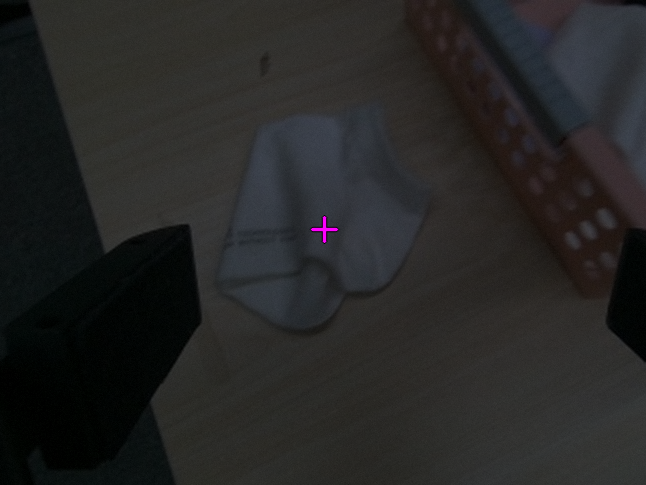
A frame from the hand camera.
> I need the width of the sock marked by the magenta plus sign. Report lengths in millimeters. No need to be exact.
91
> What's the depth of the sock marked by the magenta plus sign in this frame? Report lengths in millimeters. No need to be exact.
219
